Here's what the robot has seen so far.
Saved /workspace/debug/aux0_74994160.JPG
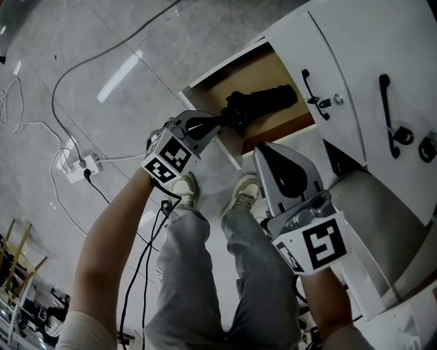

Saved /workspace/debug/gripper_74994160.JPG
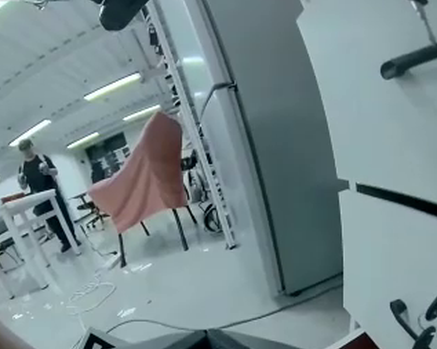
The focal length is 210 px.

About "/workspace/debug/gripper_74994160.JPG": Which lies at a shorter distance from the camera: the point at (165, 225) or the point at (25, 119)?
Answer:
The point at (165, 225)
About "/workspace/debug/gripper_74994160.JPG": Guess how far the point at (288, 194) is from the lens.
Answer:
23.0 inches
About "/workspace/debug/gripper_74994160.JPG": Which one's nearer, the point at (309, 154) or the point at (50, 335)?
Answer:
The point at (309, 154)
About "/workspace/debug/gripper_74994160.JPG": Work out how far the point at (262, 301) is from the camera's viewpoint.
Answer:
25.7 inches
